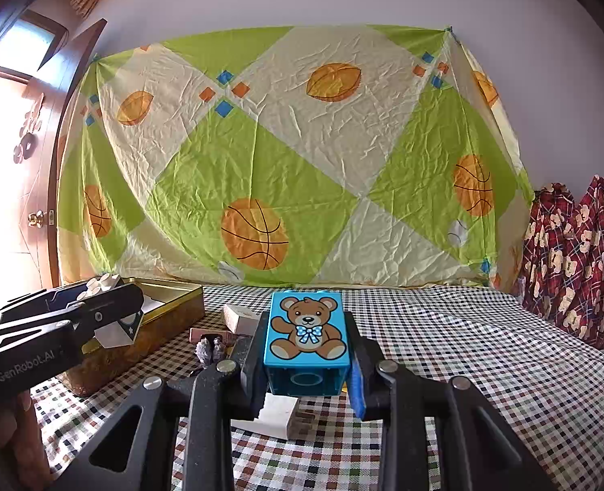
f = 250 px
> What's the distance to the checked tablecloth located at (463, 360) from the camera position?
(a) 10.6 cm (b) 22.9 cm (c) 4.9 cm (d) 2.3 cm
(b) 22.9 cm
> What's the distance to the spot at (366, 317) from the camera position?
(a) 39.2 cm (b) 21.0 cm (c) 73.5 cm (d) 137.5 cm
(a) 39.2 cm
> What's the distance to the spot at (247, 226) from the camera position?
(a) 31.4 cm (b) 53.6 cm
(b) 53.6 cm
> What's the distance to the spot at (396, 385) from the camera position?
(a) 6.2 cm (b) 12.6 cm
(a) 6.2 cm
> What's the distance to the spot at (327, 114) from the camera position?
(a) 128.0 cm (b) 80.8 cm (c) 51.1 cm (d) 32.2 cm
(c) 51.1 cm
